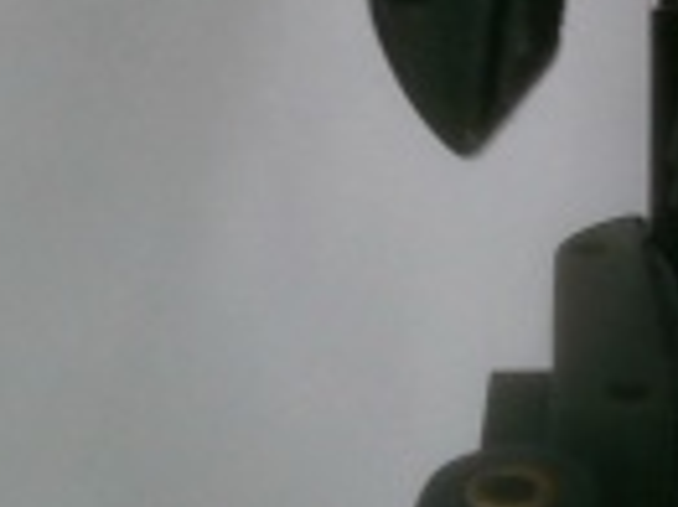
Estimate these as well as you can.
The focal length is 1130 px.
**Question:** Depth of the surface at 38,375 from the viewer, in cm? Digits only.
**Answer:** 18.9

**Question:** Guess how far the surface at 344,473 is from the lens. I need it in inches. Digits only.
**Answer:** 6.9

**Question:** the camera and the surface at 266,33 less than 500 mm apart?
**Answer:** yes

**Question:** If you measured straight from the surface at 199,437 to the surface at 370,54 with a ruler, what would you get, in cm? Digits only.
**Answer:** 7.4

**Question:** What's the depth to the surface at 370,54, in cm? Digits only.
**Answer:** 20.6

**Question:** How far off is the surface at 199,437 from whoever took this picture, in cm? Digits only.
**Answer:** 18.1

